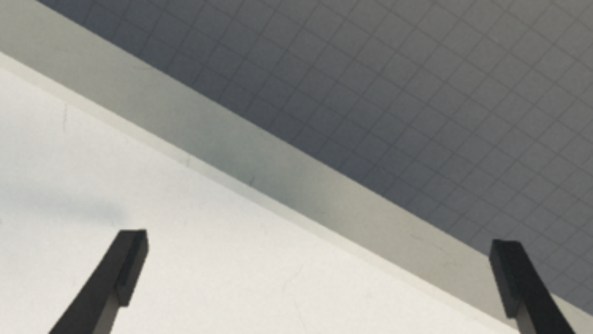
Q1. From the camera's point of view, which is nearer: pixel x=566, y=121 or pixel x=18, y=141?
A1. pixel x=18, y=141

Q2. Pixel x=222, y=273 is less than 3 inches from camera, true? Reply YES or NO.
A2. NO.

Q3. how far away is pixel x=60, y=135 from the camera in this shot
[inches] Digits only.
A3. 5.6

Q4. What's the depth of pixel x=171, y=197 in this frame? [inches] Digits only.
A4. 5.9

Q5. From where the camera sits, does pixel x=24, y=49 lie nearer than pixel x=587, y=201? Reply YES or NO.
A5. YES.

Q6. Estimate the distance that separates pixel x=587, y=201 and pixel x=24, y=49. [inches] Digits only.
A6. 39.9

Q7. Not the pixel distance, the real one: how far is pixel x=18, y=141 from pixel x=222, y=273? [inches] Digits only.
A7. 2.2

